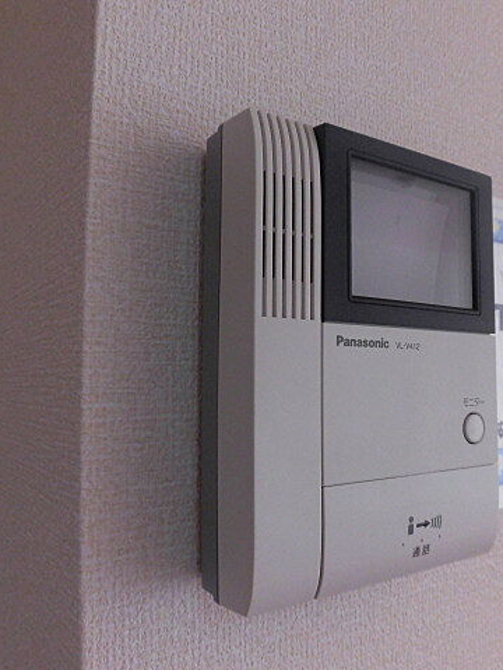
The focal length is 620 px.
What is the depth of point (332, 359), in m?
0.280
